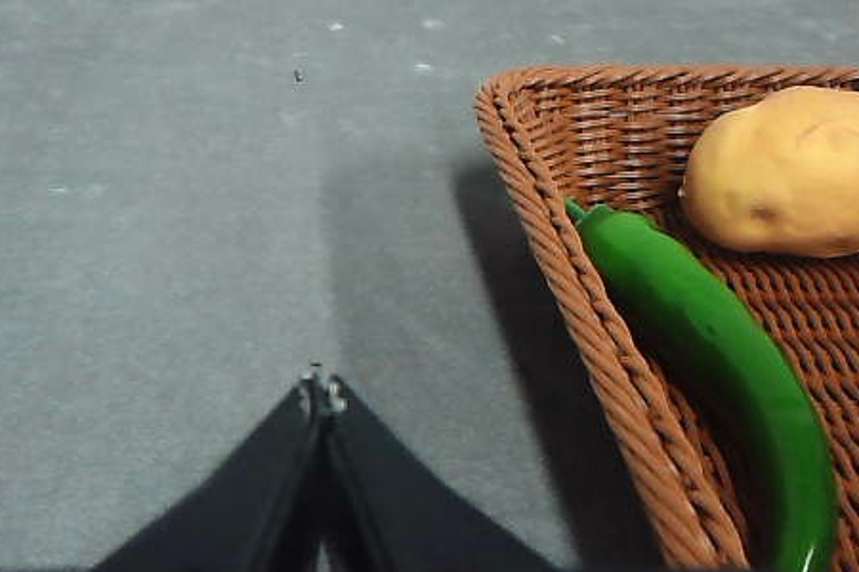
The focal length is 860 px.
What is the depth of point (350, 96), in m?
0.479
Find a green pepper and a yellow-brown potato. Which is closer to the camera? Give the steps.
Green pepper: pixel (712, 347), depth ~ 26.1 cm
Yellow-brown potato: pixel (810, 170), depth ~ 30.3 cm
Comparison: 26.1 < 30.3
Answer: green pepper
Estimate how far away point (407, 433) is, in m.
0.279
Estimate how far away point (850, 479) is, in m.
0.250
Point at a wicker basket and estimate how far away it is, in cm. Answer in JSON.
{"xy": [606, 132], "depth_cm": 36.9}
